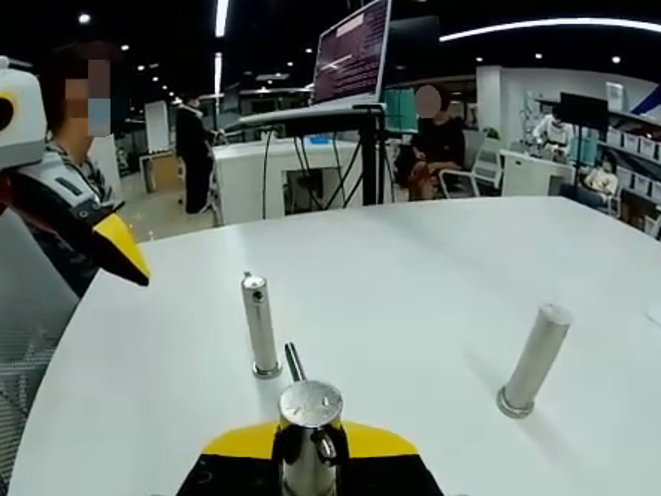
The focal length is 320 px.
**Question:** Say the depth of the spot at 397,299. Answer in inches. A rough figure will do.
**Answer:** The z-distance from the camera to the spot at 397,299 is 10 in.

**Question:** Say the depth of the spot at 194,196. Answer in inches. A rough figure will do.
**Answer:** The z-distance from the camera to the spot at 194,196 is 134 in.

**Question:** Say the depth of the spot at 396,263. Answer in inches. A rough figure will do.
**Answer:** The z-distance from the camera to the spot at 396,263 is 13 in.

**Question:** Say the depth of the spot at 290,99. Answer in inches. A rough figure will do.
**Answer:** The z-distance from the camera to the spot at 290,99 is 207 in.

